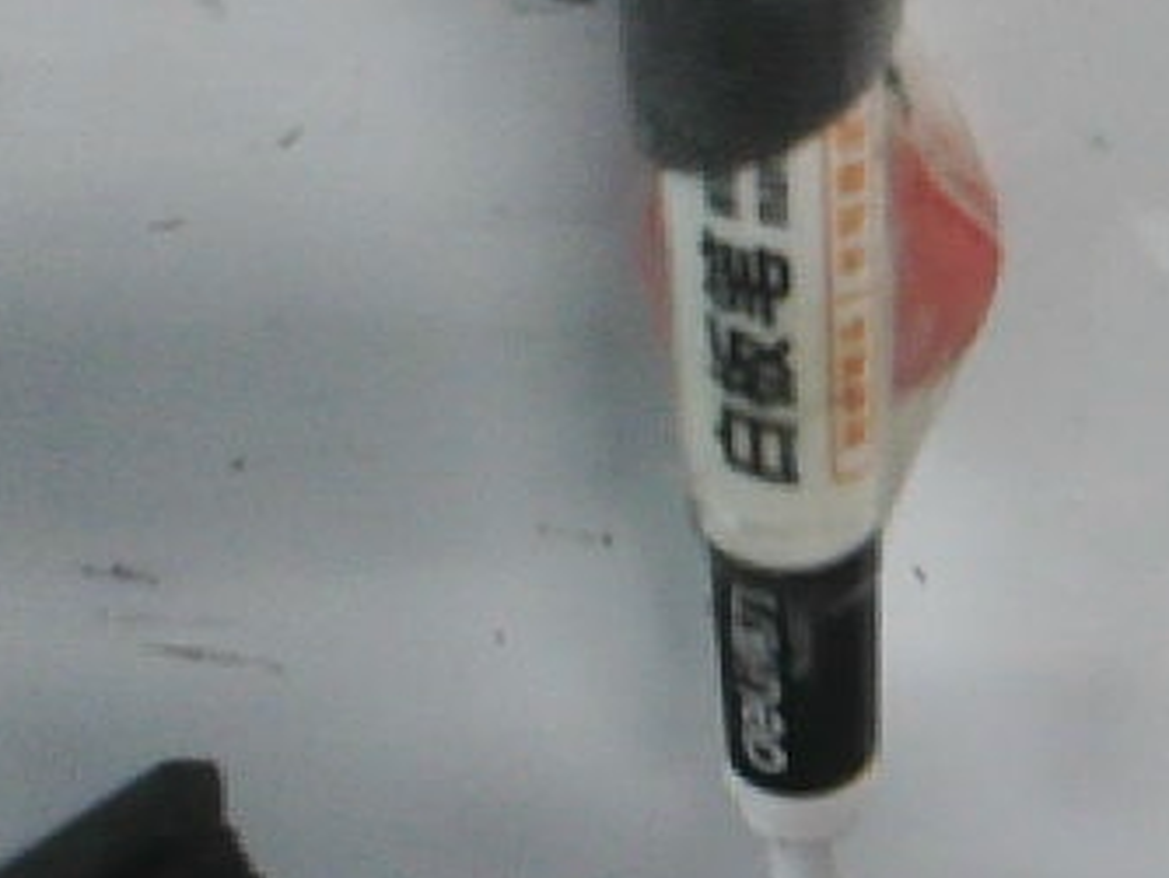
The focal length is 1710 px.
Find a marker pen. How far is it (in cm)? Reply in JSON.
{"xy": [782, 243], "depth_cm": 11.4}
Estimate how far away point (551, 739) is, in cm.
19.7
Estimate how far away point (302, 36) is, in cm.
13.5
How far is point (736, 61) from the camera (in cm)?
10.5
